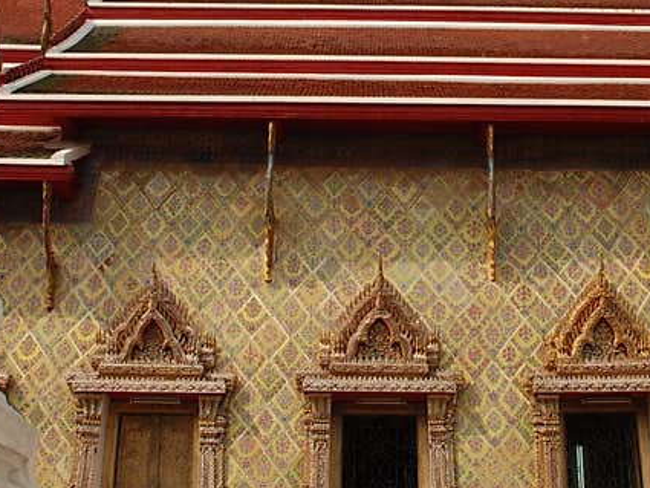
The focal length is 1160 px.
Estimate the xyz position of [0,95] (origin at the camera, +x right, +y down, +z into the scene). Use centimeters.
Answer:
(-231, -106, 848)

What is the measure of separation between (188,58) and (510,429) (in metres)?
3.84

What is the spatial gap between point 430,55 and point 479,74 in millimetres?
515

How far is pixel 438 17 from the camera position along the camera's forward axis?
10013 millimetres

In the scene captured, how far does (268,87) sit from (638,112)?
2.77 metres

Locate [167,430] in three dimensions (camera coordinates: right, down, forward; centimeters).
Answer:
(-111, 132, 826)

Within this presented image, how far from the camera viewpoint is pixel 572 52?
9453 mm

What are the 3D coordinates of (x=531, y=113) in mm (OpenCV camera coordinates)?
(1518, -956, 8418)

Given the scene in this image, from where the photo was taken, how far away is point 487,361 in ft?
26.8

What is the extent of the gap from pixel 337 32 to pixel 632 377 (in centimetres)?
382

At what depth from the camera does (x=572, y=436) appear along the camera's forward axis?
26.8 feet

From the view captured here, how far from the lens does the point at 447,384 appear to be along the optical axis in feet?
26.2

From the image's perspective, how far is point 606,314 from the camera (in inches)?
322

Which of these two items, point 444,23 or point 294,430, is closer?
point 294,430

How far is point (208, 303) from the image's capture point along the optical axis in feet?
27.5

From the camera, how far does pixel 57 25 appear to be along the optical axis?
10.9 meters

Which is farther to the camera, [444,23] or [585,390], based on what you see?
[444,23]

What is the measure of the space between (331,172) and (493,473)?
2561 millimetres

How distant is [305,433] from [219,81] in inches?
109

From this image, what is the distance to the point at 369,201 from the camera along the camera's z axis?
8668mm
